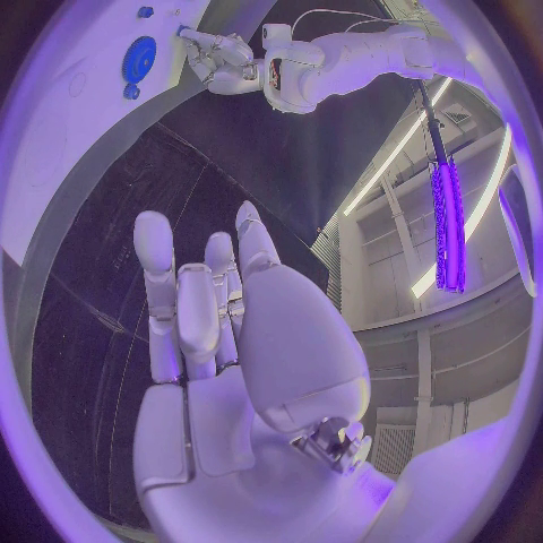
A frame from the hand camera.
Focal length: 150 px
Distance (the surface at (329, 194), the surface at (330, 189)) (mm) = 31
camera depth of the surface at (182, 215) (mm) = 676
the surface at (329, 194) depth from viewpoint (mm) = 1088
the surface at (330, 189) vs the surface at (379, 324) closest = surface at (330, 189)
